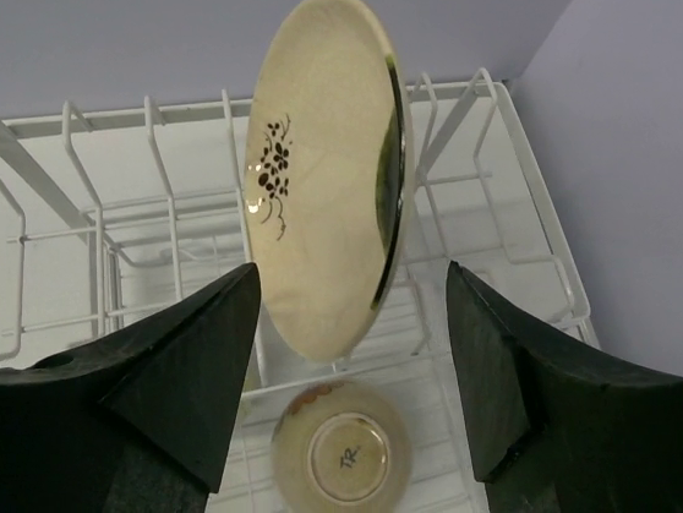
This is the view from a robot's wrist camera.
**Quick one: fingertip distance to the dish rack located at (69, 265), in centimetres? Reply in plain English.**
41.6 centimetres away.

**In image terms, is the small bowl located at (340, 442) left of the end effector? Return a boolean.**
true

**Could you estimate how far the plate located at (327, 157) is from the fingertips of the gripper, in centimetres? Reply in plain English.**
About 7.5 centimetres.

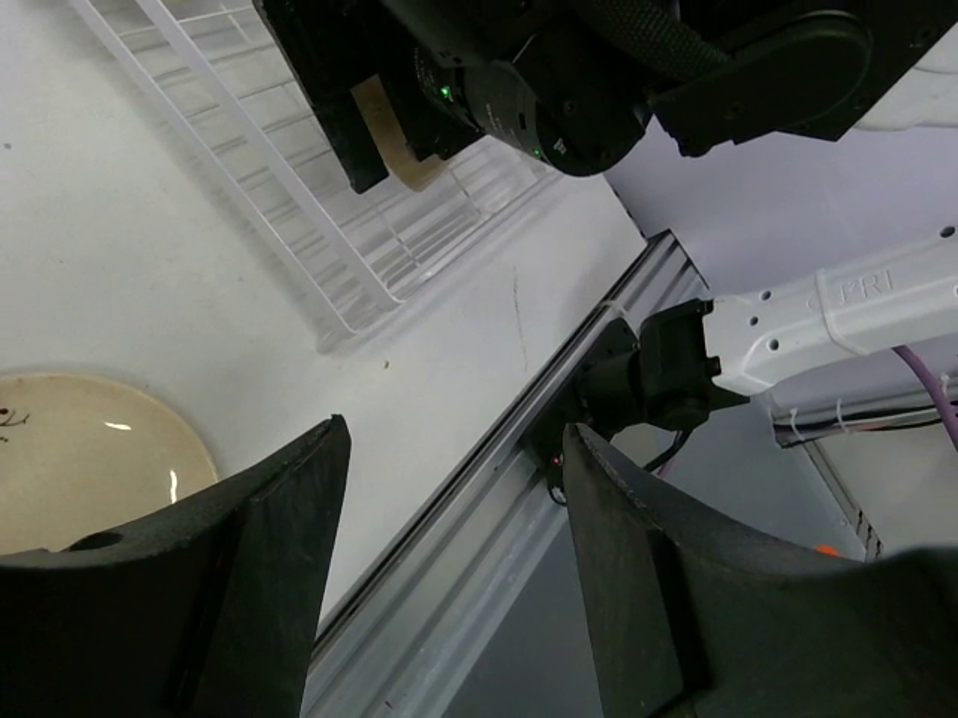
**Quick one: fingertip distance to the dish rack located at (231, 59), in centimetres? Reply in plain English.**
39.3 centimetres away.

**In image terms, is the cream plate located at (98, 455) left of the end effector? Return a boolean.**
true

